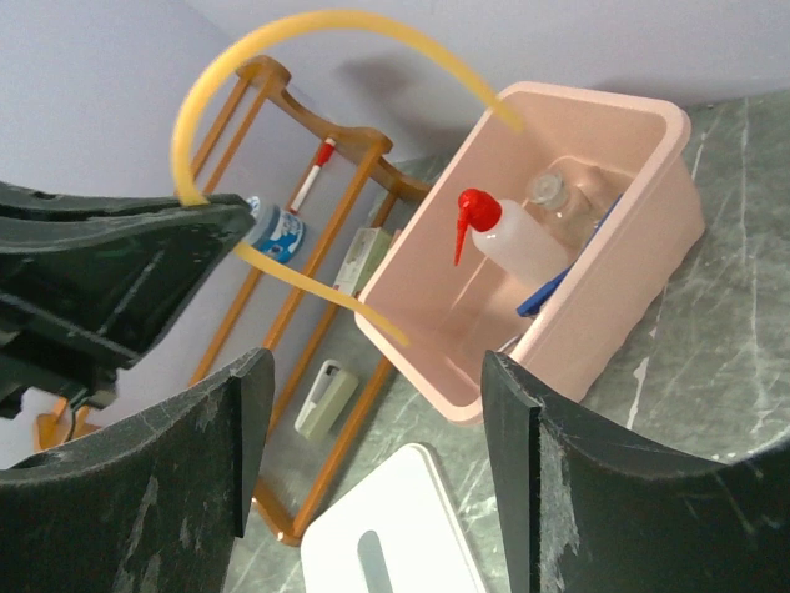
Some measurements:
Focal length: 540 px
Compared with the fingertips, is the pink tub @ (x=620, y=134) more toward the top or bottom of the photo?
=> Top
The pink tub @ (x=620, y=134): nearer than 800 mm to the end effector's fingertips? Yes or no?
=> Yes
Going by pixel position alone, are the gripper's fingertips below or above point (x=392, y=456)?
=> Above
